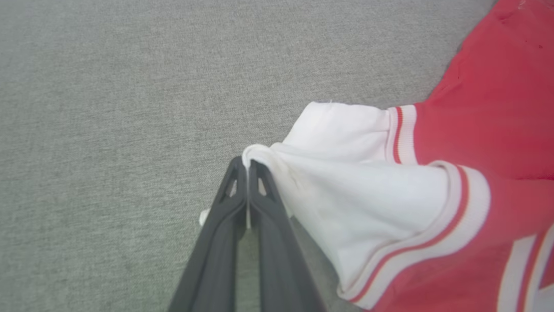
(1) Taking depth into account, what's the distance between the surface at (202, 110) and the garment at pixel (506, 111)?
Solution: Approximately 21.2 cm.
(2) what's the real distance the surface at (468, 31) to the surface at (221, 216)
Solution: Approximately 27.2 cm.
(3) What's the z-distance of the garment at pixel (506, 111) from the camera?
Solution: Approximately 17.6 cm.
(4) Which is nearest the camera out of the surface at (202, 110) and the surface at (221, 216)?
Solution: The surface at (221, 216).
(5) Compute the depth of the surface at (464, 97) in camera coordinates.
Solution: Approximately 18.2 cm.
(6) Which of these is closer to the viewer: the surface at (400, 128) or the surface at (7, 3)?
Solution: The surface at (400, 128).
(7) Is the gap between the camera and the surface at (312, 56) smaller than 33 cm?
Solution: Yes.
